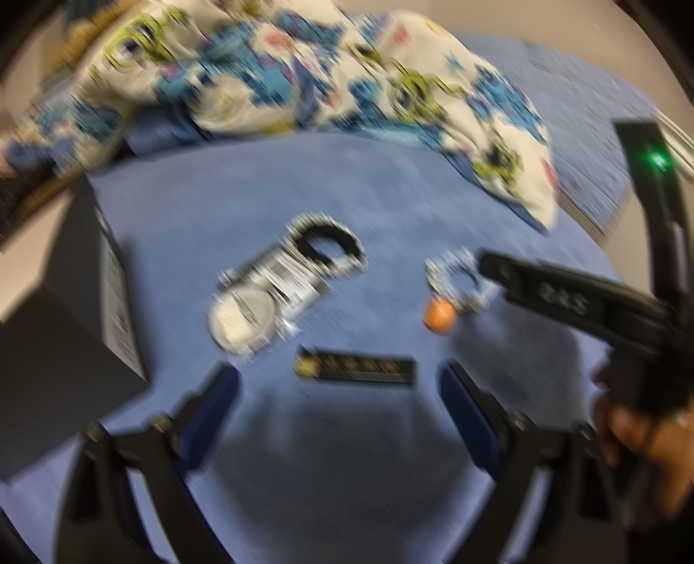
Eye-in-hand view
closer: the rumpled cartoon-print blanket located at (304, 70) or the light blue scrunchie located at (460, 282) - the light blue scrunchie
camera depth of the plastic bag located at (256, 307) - 7.6 in
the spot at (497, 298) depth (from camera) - 8.7 in
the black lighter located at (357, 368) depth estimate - 6.5 in
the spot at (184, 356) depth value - 6.9 in
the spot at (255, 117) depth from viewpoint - 17.6 in
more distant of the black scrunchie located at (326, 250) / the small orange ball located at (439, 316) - the black scrunchie
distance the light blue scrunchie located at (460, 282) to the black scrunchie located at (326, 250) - 5.0 in
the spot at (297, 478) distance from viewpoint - 5.1 in
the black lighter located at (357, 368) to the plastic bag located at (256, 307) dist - 3.4 in
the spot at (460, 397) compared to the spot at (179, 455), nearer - the spot at (179, 455)
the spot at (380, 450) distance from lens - 5.6 in
